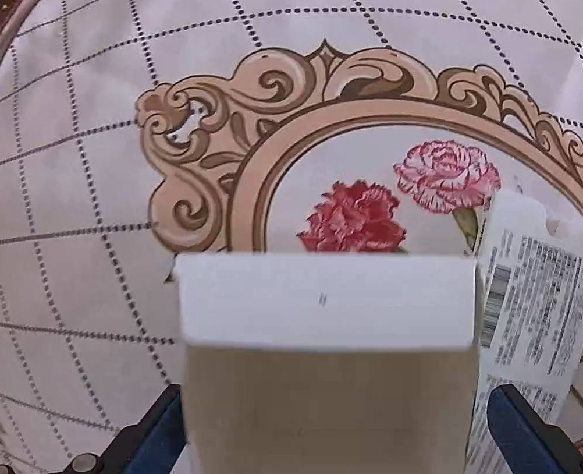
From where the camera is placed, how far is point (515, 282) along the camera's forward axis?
13.1 cm

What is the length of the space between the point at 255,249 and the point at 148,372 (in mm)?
85

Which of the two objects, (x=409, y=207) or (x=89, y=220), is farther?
(x=89, y=220)

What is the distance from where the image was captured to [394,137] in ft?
0.491

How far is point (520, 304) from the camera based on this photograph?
130mm

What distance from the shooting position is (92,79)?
179 millimetres

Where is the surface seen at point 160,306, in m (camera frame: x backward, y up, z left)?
(-0.163, -0.032, 0.064)

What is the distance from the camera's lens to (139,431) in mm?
78

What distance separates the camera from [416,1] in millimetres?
152

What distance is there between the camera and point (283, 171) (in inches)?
6.15

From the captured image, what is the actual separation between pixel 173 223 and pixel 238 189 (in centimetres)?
3.5

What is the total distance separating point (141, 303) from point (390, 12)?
0.631 ft

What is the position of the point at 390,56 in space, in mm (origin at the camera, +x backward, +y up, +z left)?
(-152, 89, -44)

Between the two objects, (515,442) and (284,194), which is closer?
(515,442)

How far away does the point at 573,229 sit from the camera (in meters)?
0.129

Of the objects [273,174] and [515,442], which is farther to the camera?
[273,174]

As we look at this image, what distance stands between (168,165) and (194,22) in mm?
85
